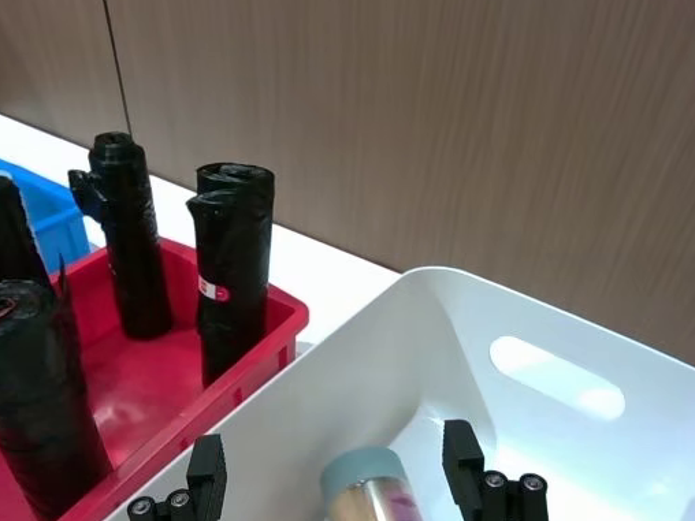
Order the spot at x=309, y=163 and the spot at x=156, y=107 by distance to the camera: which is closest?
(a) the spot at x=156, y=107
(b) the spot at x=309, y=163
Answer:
(b)
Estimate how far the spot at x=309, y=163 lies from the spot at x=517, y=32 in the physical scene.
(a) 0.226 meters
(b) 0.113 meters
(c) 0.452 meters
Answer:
(a)
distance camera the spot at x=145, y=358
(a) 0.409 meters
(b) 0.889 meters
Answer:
(a)
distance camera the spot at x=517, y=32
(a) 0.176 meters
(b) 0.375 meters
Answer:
(b)
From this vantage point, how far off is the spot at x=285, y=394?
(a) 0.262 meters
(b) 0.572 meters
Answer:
(a)
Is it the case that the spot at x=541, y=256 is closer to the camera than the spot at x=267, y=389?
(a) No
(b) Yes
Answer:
(a)
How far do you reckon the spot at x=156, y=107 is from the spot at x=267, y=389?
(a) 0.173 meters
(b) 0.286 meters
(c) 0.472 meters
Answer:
(c)
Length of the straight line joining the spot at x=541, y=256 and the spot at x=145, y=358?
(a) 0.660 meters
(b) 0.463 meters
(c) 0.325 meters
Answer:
(c)
